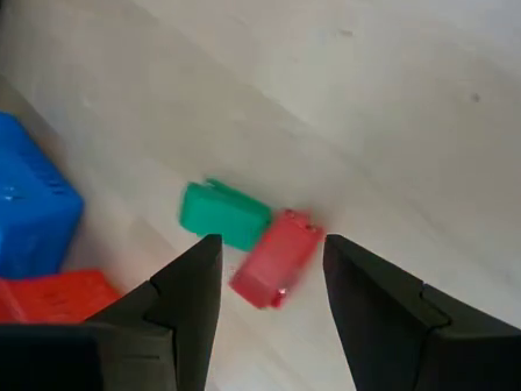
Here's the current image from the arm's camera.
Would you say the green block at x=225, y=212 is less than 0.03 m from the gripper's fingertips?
no
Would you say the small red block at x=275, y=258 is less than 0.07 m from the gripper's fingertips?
yes
